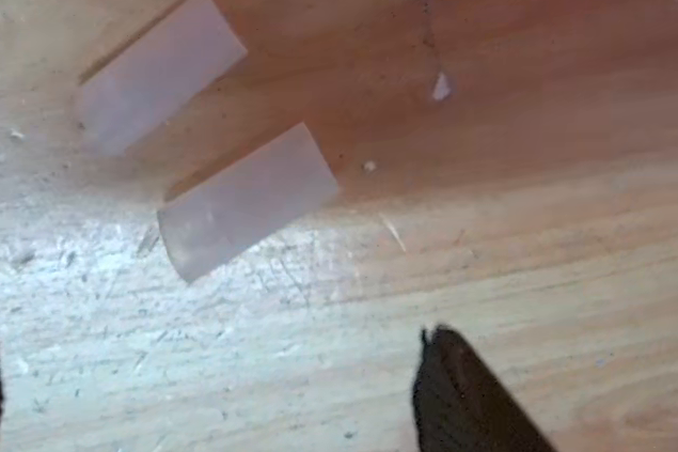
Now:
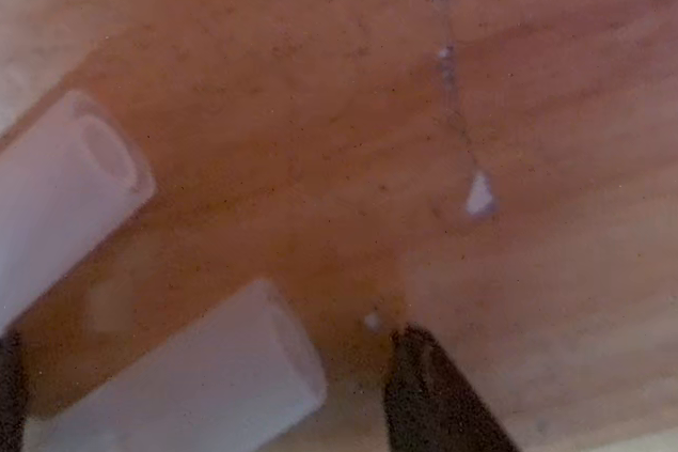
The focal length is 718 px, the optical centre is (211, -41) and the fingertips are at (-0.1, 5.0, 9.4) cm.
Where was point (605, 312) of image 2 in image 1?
[518, 176]
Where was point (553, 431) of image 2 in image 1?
[483, 258]
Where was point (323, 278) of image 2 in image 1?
[341, 130]
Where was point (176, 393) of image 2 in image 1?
[247, 191]
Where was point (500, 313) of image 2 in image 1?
[450, 169]
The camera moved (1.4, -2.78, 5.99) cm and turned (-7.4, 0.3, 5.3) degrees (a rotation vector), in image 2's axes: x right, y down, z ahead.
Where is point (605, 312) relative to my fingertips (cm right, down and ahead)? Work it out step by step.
In image 1: (518, 176)
Lens distortion: small
With the camera's turn undone = (518, 176) rotated by (7.4, -0.3, -5.3) degrees = (519, 50)
Parallax in y = 50 - 312 = -262 px
Pixels from centre = 50 - (-41) = 91 px
Depth = (focal length * move down - pixels from centre * move ahead) / parallax = (718 * (-2.78) - 91 * 5.99) / (-262) = (-1996.04 - 545.09) / (-262) = -2541.13 / (-262) = 9.7 cm
Right of the camera ~ 5.3 cm
Down from the camera ~ 4.5 cm
From the fingertips = (right, down, depth) - fingertips = (5.3, 4.5, 9.7) - (-0.1, 5.0, 9.4) = (5.4, -0.5, 0.3) cm
Between the fingers? no
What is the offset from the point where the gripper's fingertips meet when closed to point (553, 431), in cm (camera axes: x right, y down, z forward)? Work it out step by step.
In image 1: (483, 258)
Lens distortion: small
With the camera's turn undone = (483, 258) rotated by (7.4, -0.3, -5.3) degrees = (489, 129)
Parallax in y = 129 - 431 = -302 px
Pixels from centre = 129 - (-41) = 170 px
Depth = (focal length * move down - pixels from centre * move ahead) / parallax = (718 * (-2.78) - 170 * 5.99) / (-302) = (-1996.04 - 1018.3) / (-302) = -3014.34 / (-302) = 10.0 cm
Right of the camera ~ 4.8 cm
Down from the camera ~ 6.2 cm
From the fingertips = (right, down, depth) - fingertips = (4.8, 6.2, 10.0) - (-0.1, 5.0, 9.4) = (4.9, 1.2, 0.6) cm
Between the fingers? maybe
